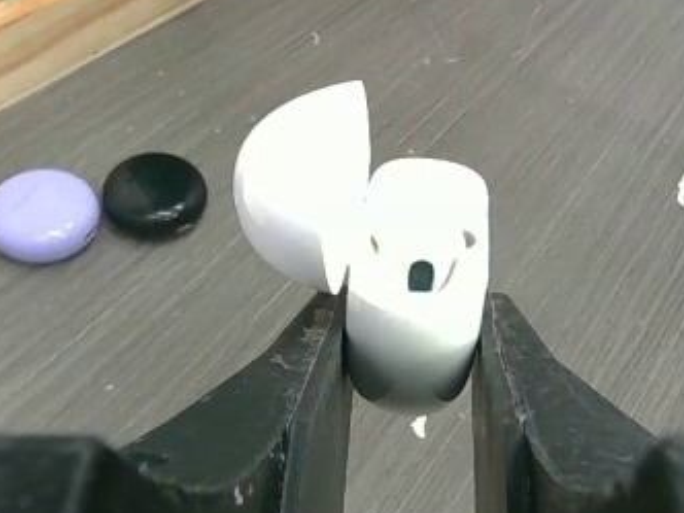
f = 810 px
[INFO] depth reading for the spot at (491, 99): 19.5 inches
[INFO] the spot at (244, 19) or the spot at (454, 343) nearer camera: the spot at (454, 343)
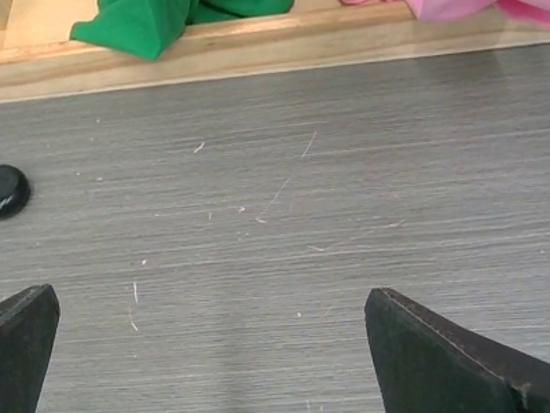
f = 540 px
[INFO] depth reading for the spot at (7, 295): 15.6 inches
